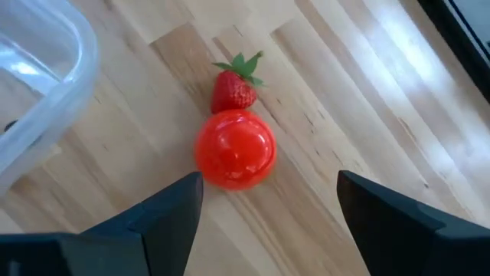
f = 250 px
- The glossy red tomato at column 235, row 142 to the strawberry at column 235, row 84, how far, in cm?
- About 4.3 cm.
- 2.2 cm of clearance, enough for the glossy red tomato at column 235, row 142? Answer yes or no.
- No.
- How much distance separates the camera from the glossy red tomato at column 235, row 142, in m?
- About 0.150 m.
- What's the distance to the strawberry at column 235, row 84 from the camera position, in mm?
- About 169 mm.
